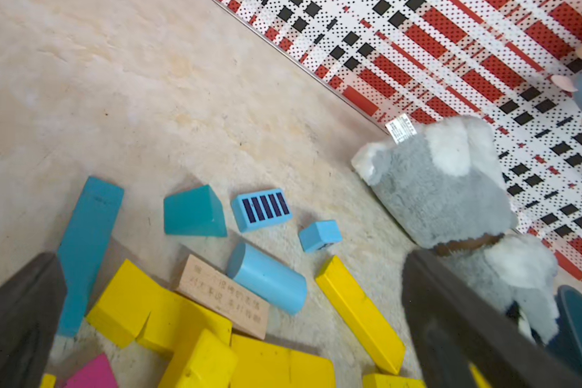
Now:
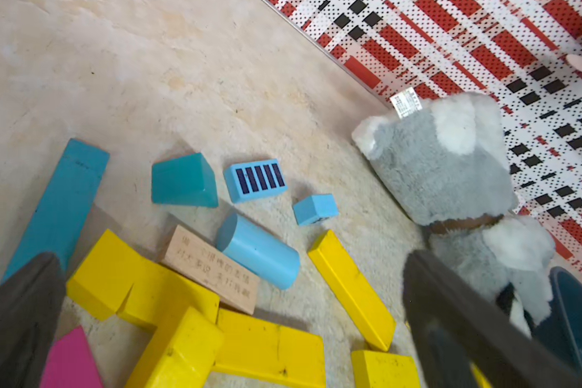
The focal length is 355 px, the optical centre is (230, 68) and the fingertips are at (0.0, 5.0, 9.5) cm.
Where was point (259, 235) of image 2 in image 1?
[267, 262]
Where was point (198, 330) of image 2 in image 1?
[213, 351]
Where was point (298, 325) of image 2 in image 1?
[309, 350]
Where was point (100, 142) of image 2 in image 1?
[115, 178]
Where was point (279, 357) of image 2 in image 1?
[291, 380]
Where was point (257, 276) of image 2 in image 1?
[266, 302]
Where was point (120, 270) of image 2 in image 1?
[138, 298]
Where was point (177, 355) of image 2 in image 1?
[194, 376]
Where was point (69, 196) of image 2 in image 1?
[89, 230]
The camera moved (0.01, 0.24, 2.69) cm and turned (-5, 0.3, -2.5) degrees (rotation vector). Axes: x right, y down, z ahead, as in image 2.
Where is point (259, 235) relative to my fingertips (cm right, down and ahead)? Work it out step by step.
In image 1: (267, 262)
Lens distortion: small, but non-square pixels can throw off triangulation
Depth by eye: about 26.9 cm
Right of the camera: about 2.2 cm
Down from the camera: about 11.8 cm
Offset = (right, down, depth) - fingertips = (2.2, 11.8, 26.9) - (0.0, 5.0, 9.5) = (2.2, 6.8, 17.4) cm
Is that point where the fingertips would close? no
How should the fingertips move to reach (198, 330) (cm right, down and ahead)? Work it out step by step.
In image 1: (213, 351)
Lens distortion: small, but non-square pixels can throw off triangulation
Depth by eye: about 19.5 cm
Right of the camera: about -1.7 cm
Down from the camera: about 13.5 cm
Offset = (right, down, depth) - fingertips = (-1.7, 13.5, 19.5) - (0.0, 5.0, 9.5) = (-1.7, 8.5, 10.0) cm
Is that point where the fingertips would close? no
